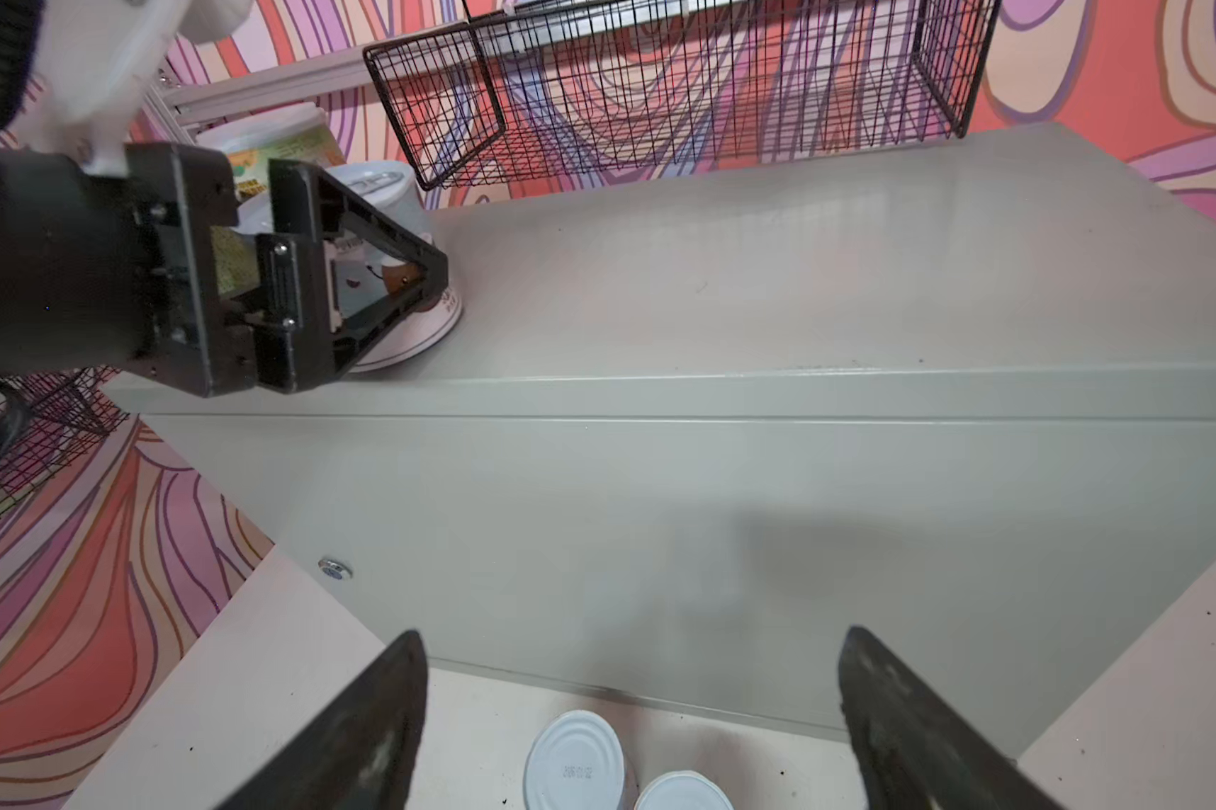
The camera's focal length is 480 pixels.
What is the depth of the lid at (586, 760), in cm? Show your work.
Actual size ≈ 7.2 cm
Edge pixels: (526, 760), (623, 760)
Size in the image = 623 - 526 = 97 px
Distance from the camera = focal length × actual size / size in the image = 480 × 7.2 / 97 = 35.6 cm
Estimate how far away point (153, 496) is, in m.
0.575
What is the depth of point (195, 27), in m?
0.147
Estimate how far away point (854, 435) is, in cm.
17.7
